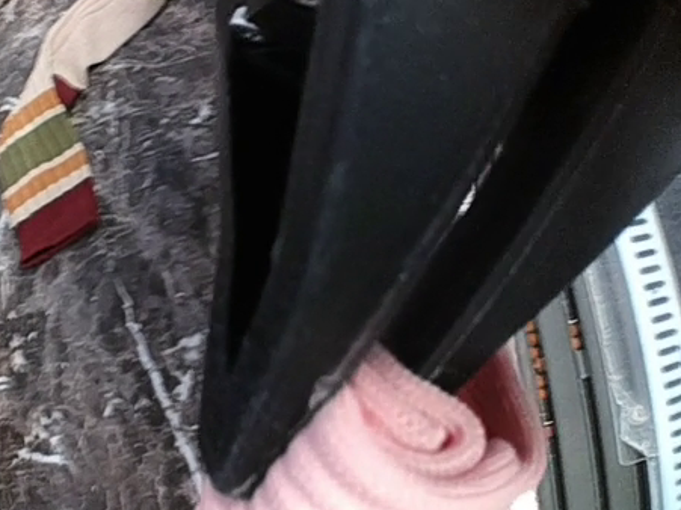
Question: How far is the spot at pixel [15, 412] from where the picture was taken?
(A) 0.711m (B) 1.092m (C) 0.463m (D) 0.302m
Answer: (D)

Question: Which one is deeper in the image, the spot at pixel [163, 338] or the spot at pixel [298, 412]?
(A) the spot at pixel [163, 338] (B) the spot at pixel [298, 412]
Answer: (A)

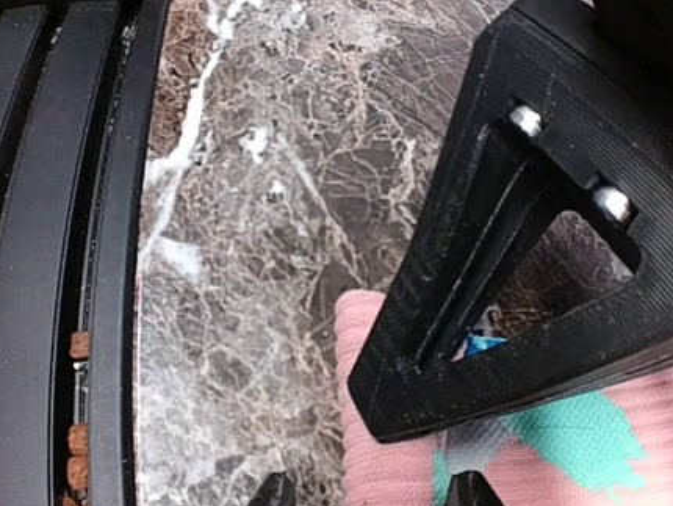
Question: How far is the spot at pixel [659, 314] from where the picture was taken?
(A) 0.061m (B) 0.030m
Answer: (A)

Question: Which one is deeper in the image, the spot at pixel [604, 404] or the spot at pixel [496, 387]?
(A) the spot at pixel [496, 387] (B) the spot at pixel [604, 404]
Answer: (B)

